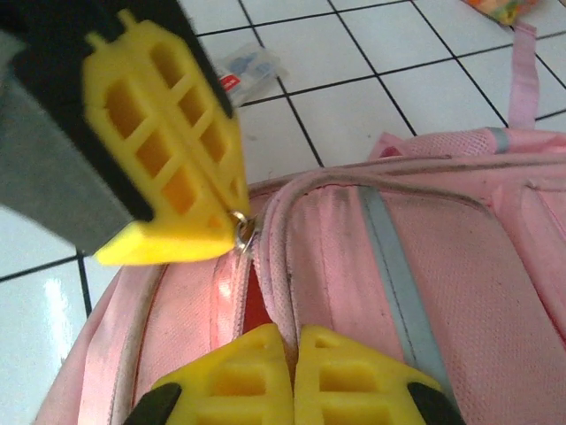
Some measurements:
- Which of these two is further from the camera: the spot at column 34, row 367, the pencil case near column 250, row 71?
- The pencil case near column 250, row 71.
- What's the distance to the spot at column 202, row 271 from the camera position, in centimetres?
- 12.0 centimetres.
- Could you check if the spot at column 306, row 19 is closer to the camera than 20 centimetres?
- No.
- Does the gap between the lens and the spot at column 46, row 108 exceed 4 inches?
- No.
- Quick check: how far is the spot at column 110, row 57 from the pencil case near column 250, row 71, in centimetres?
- 28.0 centimetres.
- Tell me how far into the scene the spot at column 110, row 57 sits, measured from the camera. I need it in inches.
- 2.9 inches.
